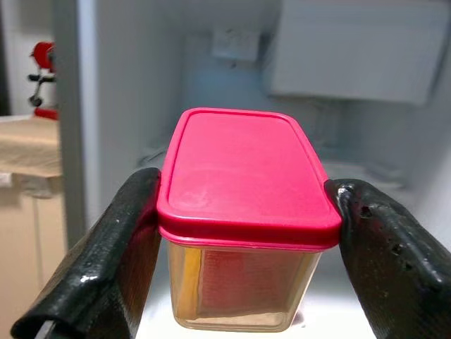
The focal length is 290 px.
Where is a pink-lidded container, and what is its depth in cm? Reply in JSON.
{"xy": [248, 217], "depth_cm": 7.9}
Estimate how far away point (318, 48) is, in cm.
29.9
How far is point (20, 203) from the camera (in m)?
0.741
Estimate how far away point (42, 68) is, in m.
0.989
